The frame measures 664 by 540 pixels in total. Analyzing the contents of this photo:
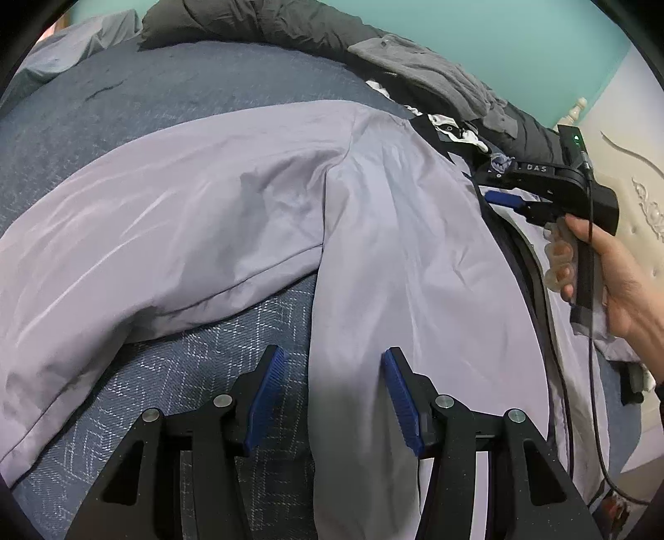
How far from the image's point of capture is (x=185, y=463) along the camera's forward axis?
3.19 inches

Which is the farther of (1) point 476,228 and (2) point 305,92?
(2) point 305,92

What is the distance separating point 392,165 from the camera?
0.716 ft

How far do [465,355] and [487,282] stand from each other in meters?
0.063

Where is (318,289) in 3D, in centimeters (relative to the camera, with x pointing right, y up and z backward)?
(-0.8, -0.4, -13.4)

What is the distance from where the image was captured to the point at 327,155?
180 millimetres

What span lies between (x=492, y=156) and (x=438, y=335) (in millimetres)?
613

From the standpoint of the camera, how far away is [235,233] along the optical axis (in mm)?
122

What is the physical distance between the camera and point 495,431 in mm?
60

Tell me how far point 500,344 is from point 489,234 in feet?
0.316

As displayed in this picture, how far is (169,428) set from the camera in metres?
0.061

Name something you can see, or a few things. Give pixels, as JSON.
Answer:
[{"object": "dark blue patterned cover", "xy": [124, 116]}, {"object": "pale padded headboard", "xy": [639, 199]}]

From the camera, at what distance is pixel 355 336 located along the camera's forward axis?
11.5cm

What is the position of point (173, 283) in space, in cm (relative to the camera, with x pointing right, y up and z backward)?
(-6.6, -0.1, -9.1)

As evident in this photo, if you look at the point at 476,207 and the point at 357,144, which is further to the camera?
the point at 476,207

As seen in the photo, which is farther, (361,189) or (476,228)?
(476,228)

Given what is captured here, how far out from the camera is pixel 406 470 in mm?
93

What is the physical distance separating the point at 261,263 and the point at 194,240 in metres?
0.041
